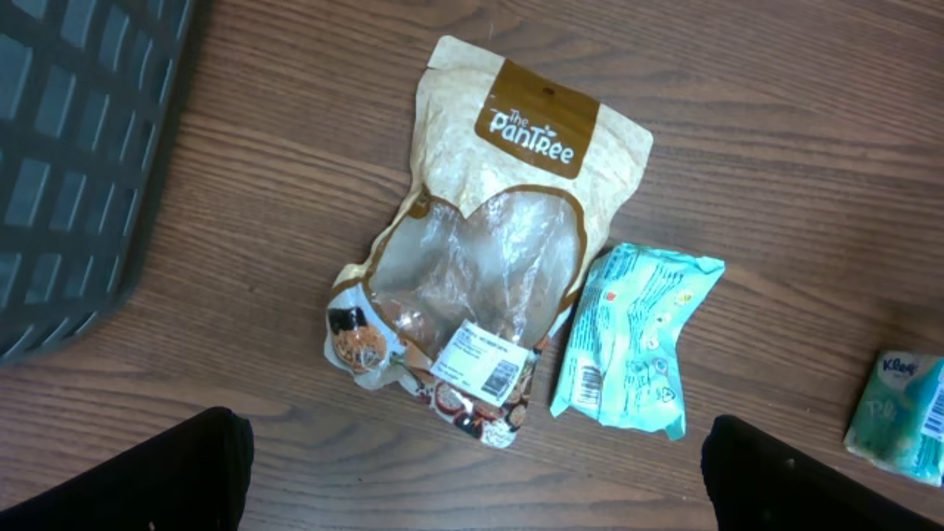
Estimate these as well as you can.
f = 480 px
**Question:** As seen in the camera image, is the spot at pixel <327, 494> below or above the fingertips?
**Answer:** Below

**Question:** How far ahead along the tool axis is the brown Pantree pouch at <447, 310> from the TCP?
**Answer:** ~16.6cm

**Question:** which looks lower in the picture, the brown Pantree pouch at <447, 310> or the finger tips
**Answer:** The finger tips

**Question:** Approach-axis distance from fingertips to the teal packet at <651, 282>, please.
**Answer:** ~18.2cm

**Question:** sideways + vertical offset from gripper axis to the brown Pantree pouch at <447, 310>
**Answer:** Left by 1.4cm; down by 7.2cm

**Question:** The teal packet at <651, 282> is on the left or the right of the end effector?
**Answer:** Right

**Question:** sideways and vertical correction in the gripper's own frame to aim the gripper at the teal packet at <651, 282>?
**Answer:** Right by 10.6cm; down by 6.2cm

